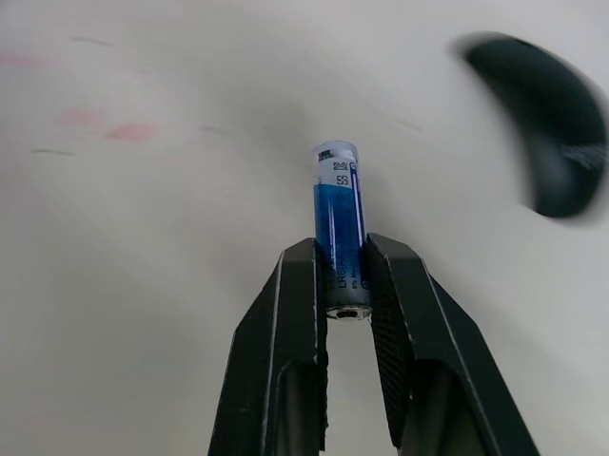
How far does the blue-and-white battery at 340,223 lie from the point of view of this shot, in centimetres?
9.7 centimetres
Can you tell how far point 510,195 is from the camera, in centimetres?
17.2 centimetres
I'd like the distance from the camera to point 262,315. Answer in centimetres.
6.6 centimetres
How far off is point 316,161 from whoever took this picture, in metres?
0.113 metres
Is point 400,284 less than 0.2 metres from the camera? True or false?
True
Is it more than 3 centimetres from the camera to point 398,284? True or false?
True
